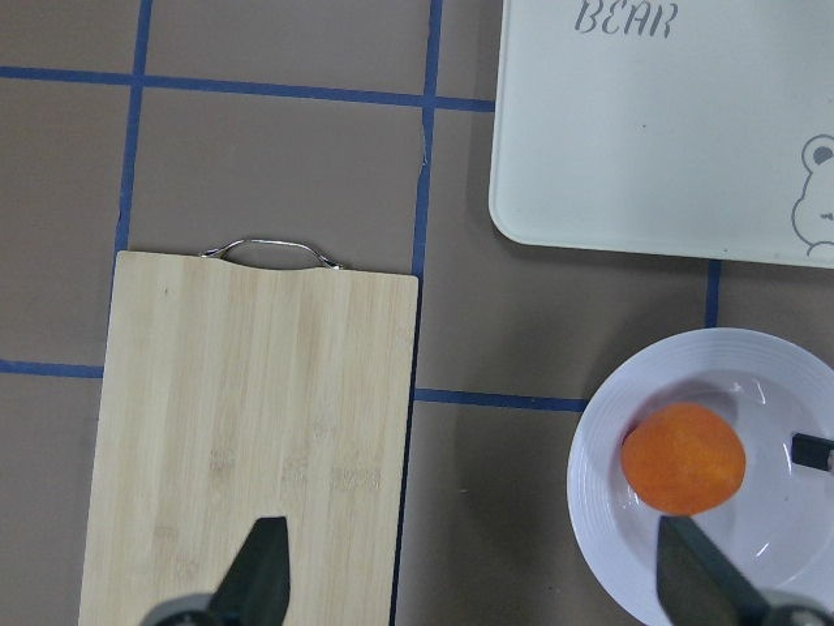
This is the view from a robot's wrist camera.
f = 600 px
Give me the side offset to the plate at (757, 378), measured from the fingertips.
right 10in
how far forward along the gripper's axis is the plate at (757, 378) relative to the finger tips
about 12in
